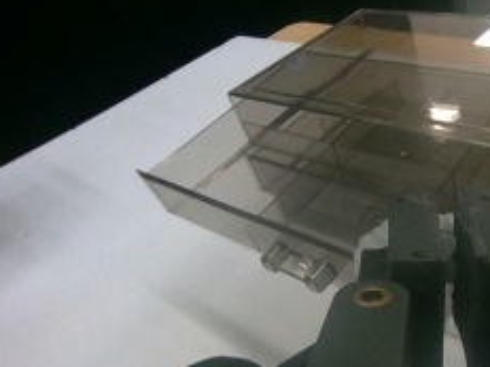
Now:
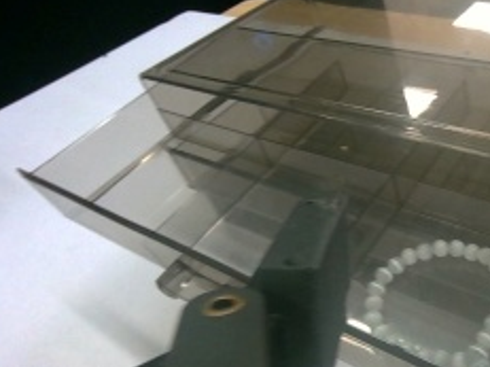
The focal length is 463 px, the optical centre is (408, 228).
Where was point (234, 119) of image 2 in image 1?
[304, 128]
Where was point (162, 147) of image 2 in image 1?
[242, 154]
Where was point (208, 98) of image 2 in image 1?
[283, 110]
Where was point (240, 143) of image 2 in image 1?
[310, 148]
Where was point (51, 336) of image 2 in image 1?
[142, 317]
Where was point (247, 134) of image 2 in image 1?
[317, 140]
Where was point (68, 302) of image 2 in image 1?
[154, 289]
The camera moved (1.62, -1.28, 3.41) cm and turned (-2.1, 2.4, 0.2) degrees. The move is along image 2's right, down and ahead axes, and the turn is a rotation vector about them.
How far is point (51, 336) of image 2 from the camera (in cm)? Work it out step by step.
Match in image 1: (142, 317)
Lens distortion: small
Corrected for the turn = (142, 317) rotated by (2.1, -2.4, -0.2) degrees = (118, 303)
Disparity in x = 118 - 51 = 67 px
Pixels from centre = 118 - 408 = -290 px
Depth = (focal length * move right - pixels from centre * move ahead) / disparity = (463 * 1.62 - (-290) * 3.41) / 67 = (750.06 - (-988.9)) / 67 = 1738.96 / 67 = 26.0 cm
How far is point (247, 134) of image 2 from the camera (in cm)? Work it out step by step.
Match in image 1: (317, 140)
Lens distortion: small
Corrected for the turn = (317, 140) rotated by (2.1, -2.4, -0.2) degrees = (296, 122)
Disparity in x = 296 - 247 = 49 px
Pixels from centre = 296 - 408 = -112 px
Depth = (focal length * move right - pixels from centre * move ahead) / disparity = (463 * 1.62 - (-112) * 3.41) / 49 = (750.06 - (-381.92)) / 49 = 1131.98 / 49 = 23.1 cm
